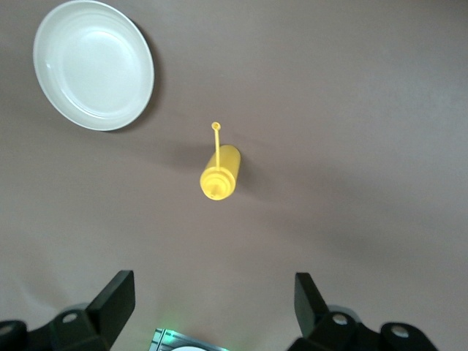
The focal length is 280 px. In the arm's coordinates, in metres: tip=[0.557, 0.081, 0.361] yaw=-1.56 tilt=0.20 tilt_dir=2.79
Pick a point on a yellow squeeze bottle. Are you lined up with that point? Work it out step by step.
Yellow squeeze bottle: at (218, 178)
Spot straight below the gripper: (242, 149)
Gap right in the picture ≈ -0.025 m
Gap up in the picture ≈ -0.007 m
Picture right, in the arm's axes = (cos(yaw), sin(yaw)) = (cos(-1.56), sin(-1.56)) = (0.011, -1.000)
Picture up, in the arm's axes = (-sin(yaw), cos(yaw)) = (1.000, 0.011)
Move = gap right × picture right + gap up × picture up = -0.025 × (0.011, -1.000) + (-0.007) × (1.000, 0.011) = (-0.007, 0.025) m
Goal = tip + move = (0.557, 0.081) + (-0.007, 0.025) = (0.550, 0.106) m
Distance to move = √((-0.007)² + 0.025²) = 0.026 m
Lined up (within 0.02 m)? 0.026 ≥ 0.02, so no
